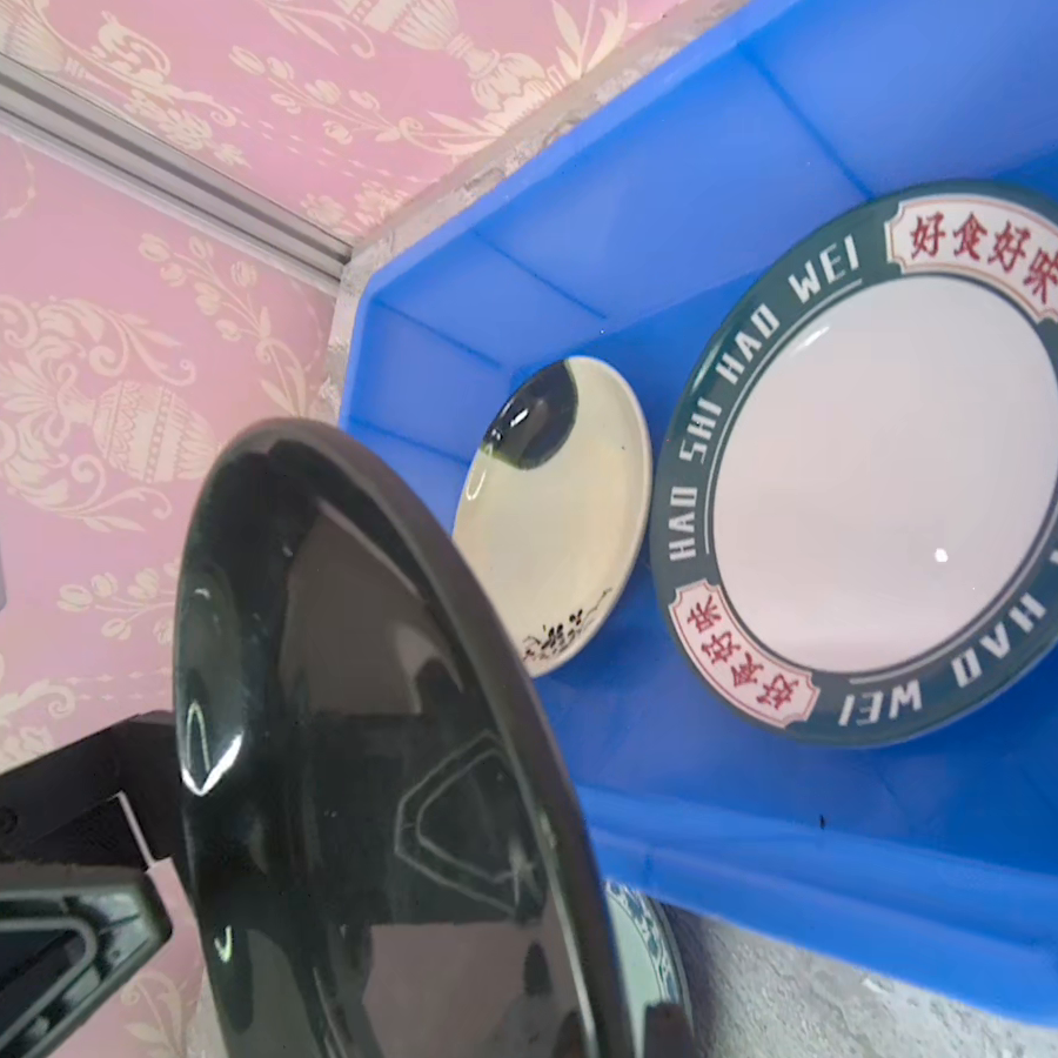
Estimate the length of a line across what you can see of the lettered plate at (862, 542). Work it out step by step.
Physical size ≈ 17.8 cm
Edges: (855, 745), (873, 203)
Size in the image = sqrt((873 - 855)^2 + (745 - 203)^2) = 542 px
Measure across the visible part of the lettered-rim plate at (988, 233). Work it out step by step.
Physical size ≈ 17.9 cm
Edges: (855, 746), (873, 201)
Size in the image = sqrt((873 - 855)^2 + (746 - 201)^2) = 545 px
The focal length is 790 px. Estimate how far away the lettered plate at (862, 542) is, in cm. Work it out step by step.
Depth = focal length * physical size / size in the image = 790 * 17.8 / 542 = 25.9 cm
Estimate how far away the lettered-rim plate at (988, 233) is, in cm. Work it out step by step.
Depth = focal length * physical size / size in the image = 790 * 17.9 / 545 = 25.9 cm
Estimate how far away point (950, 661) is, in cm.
23.2
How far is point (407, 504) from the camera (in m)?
0.103
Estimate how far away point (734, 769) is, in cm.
30.1
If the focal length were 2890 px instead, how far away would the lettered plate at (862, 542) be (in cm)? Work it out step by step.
Depth = focal length * physical size / size in the image = 2890 * 17.8 / 542 = 94.9 cm
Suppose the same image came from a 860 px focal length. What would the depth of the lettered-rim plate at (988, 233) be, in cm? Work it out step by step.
Depth = focal length * physical size / size in the image = 860 * 17.9 / 545 = 28.2 cm
